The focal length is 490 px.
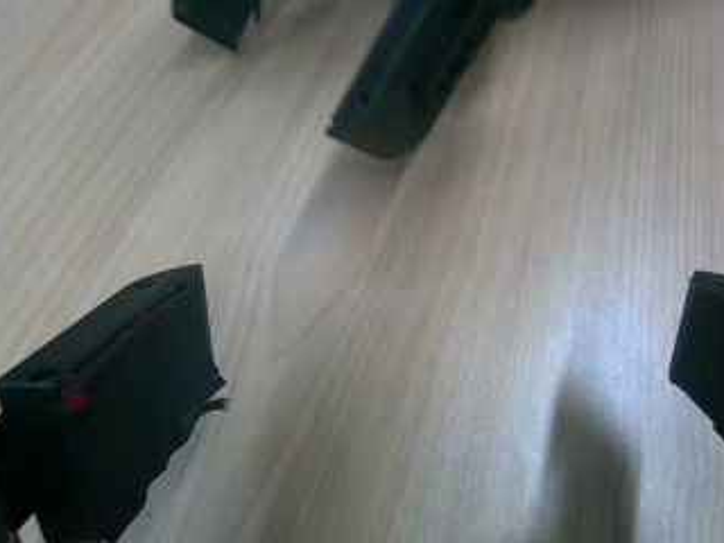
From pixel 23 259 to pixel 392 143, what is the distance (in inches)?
4.10

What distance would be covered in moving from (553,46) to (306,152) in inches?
3.79

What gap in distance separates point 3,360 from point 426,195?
115 millimetres

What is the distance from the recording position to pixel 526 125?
0.498ft

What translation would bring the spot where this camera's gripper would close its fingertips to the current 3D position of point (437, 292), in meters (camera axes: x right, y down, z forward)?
(0.002, -0.002, 0.014)

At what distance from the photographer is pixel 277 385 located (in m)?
0.117

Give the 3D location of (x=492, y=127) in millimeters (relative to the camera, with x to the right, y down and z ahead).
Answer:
(41, -45, 152)

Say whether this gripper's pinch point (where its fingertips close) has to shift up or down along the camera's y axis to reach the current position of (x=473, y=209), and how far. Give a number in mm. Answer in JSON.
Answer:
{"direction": "up", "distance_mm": 25}

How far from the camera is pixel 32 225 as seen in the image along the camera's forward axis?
143 millimetres

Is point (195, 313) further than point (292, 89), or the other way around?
point (292, 89)

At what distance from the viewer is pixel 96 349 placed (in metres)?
0.064

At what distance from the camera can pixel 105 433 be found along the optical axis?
64 millimetres

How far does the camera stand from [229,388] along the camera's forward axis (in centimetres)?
11.7

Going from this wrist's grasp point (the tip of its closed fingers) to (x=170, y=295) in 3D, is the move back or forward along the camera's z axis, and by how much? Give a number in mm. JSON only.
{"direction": "back", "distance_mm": 35}

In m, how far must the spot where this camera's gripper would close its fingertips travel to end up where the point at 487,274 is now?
0.023

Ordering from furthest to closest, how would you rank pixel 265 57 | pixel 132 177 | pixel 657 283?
pixel 265 57 > pixel 132 177 > pixel 657 283

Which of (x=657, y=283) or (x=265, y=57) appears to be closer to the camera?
(x=657, y=283)

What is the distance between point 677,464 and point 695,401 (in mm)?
30

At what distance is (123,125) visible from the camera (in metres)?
0.160

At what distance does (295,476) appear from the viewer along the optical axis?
10.7 centimetres

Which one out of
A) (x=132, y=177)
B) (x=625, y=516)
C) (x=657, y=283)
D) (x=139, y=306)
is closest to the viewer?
(x=139, y=306)

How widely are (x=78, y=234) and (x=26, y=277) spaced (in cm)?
1.7

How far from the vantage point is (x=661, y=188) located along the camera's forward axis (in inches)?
5.44

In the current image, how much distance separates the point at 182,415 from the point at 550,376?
0.266 feet

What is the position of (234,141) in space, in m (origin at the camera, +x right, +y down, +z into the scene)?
(-0.039, -0.040, 0.155)

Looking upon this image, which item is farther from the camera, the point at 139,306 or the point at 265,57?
the point at 265,57

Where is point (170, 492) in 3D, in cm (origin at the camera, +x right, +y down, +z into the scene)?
(-4.1, 4.7, 10.7)
